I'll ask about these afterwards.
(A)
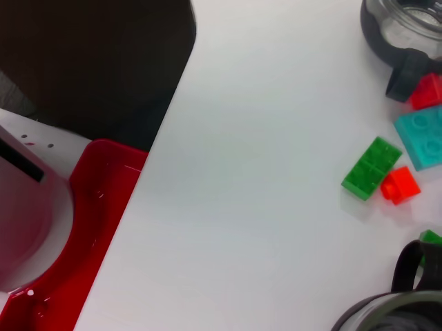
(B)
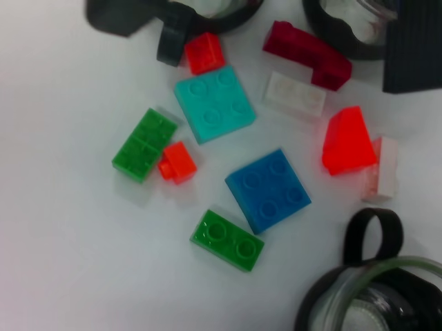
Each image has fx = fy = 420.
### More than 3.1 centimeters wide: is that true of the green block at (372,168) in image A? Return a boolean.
False

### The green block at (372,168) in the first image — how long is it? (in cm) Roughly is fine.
3

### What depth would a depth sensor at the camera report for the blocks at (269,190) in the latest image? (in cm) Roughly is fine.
20

